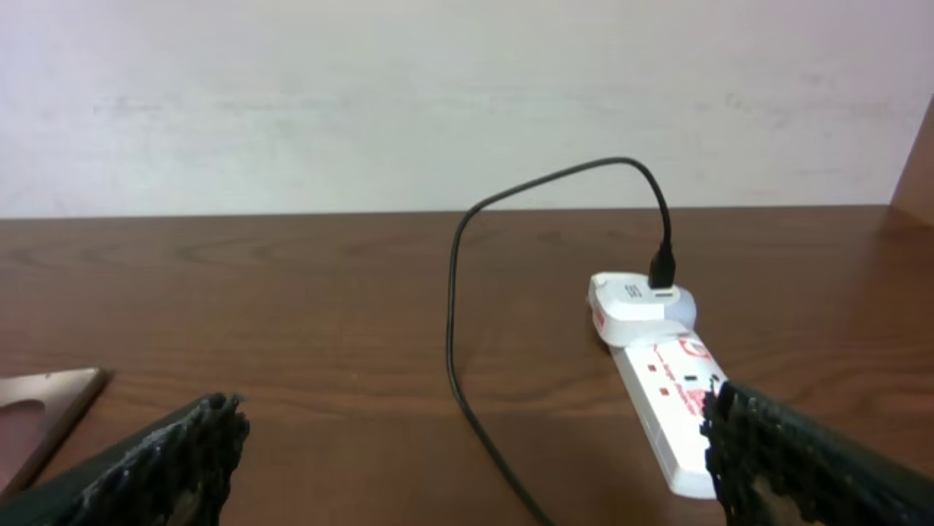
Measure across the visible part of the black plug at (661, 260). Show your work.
Actual span ≈ 3.3 cm
Endpoints: (661, 244), (661, 288)
Span in the image = 288 − 244 = 44 px
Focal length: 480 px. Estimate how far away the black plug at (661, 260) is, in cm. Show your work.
Depth = focal length × actual span ÷ span in the image = 480 × 3.3 ÷ 44 = 36.0 cm
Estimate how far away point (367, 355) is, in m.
0.38
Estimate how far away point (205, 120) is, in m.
0.56
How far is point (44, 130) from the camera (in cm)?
57.1
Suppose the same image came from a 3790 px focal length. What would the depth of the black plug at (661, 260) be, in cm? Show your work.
Depth = focal length × actual span ÷ span in the image = 3790 × 3.3 ÷ 44 = 284.2 cm
